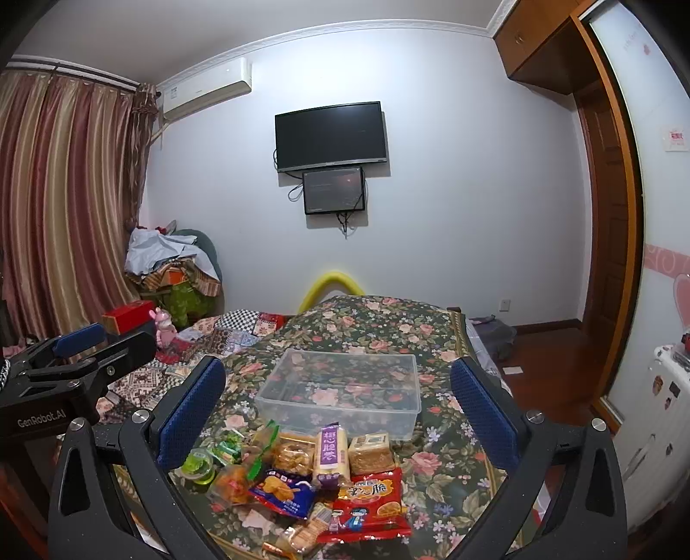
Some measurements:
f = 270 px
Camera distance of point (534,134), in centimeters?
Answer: 132.7 cm
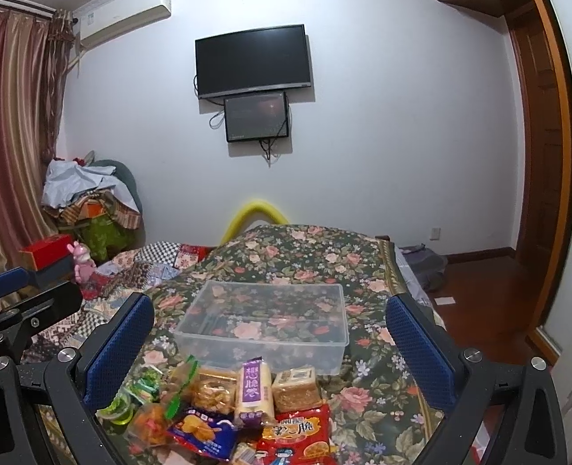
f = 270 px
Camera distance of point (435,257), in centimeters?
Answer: 155.3 cm
